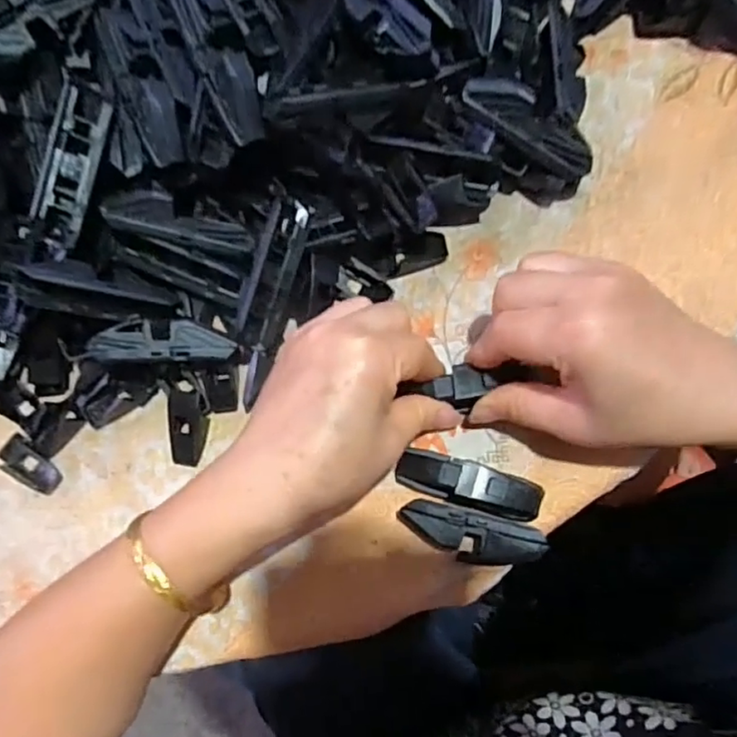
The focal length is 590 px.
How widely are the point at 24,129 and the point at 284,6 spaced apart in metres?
0.141

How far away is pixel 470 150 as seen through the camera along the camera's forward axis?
1.084ft

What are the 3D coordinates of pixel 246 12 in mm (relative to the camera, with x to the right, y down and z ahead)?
(-55, -153, 317)

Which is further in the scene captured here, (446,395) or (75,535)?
(75,535)

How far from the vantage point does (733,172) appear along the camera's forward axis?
1.066 ft

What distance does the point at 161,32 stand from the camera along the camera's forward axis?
333 mm

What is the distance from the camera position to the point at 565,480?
0.291 metres

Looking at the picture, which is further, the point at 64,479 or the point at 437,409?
the point at 64,479

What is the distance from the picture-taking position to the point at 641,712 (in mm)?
279

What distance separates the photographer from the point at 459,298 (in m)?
0.335

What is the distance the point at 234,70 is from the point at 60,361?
0.177 metres

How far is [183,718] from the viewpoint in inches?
37.34

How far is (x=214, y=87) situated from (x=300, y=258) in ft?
0.268

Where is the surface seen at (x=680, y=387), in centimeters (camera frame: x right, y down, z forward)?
(12.7, 1.2, 23.7)

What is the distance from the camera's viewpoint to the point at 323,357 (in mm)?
252

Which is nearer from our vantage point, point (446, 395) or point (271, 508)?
point (271, 508)

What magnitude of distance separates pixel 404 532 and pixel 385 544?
1.2 centimetres

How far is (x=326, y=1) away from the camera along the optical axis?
35.0 cm

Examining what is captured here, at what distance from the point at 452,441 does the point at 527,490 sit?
0.166 feet

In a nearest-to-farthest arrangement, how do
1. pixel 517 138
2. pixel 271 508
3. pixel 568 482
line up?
pixel 271 508 < pixel 568 482 < pixel 517 138

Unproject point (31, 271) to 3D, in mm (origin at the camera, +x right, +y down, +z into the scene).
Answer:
(-154, -37, 294)

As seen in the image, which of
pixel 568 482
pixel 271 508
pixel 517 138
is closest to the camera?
pixel 271 508

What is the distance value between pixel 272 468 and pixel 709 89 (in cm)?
30.3
